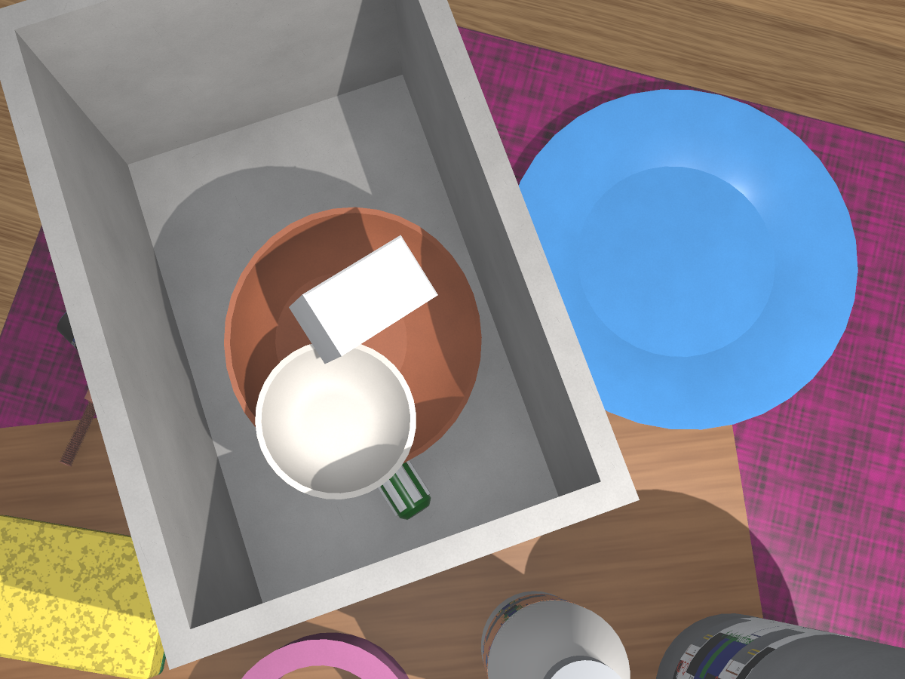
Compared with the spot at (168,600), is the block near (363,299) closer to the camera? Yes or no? No
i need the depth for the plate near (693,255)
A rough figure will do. 62 cm
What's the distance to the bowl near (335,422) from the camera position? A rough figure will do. 54 cm
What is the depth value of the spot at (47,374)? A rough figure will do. 61 cm
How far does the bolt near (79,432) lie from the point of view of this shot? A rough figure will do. 60 cm
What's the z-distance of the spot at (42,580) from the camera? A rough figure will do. 56 cm
